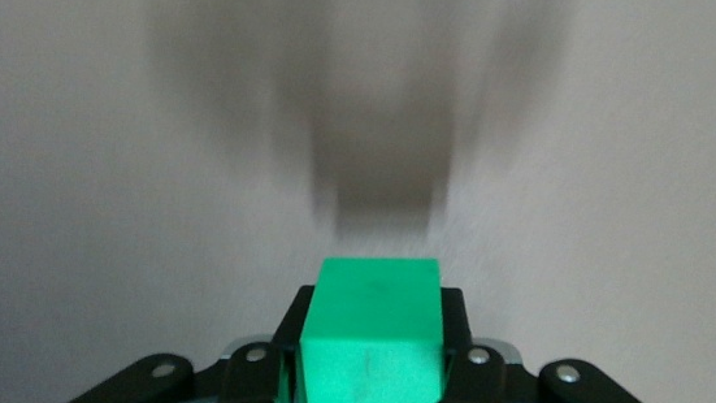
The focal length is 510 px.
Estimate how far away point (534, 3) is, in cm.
16.7
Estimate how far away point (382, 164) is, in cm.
18.7
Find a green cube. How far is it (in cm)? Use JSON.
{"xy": [372, 337], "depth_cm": 11.8}
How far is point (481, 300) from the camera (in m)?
0.206
